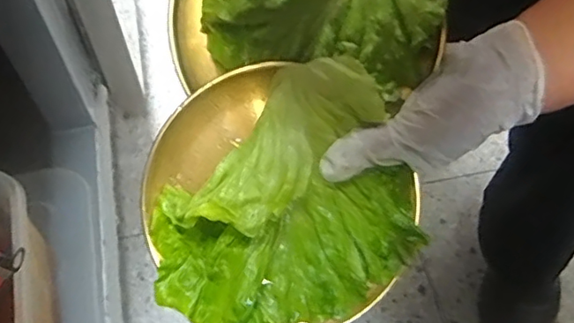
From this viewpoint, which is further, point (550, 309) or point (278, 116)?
point (550, 309)

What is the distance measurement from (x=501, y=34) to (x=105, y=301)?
1.436 feet

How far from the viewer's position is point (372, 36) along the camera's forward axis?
0.348 metres

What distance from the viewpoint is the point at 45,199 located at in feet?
2.043

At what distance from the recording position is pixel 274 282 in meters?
0.345

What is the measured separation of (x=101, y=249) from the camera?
0.587 meters

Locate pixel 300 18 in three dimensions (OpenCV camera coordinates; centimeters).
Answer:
(0.8, -8.7, 35.3)

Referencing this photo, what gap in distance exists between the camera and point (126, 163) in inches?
32.12

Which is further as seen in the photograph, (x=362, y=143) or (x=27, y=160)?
(x=27, y=160)

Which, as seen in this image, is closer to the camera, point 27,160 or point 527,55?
point 527,55

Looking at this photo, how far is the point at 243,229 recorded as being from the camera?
1.050 ft

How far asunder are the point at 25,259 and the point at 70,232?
16.2cm

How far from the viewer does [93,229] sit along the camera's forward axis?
0.596m

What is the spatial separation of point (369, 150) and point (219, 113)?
97 mm

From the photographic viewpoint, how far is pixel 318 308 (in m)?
0.342

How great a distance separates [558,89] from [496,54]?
0.136 ft

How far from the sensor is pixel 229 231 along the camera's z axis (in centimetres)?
33.5

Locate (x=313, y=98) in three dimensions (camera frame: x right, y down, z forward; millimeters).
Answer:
(16, -38, 346)

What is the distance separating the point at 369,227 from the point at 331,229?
0.023 m

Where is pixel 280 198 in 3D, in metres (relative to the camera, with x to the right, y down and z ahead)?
(-0.004, 0.022, 0.327)

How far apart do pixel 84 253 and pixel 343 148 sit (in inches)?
14.35
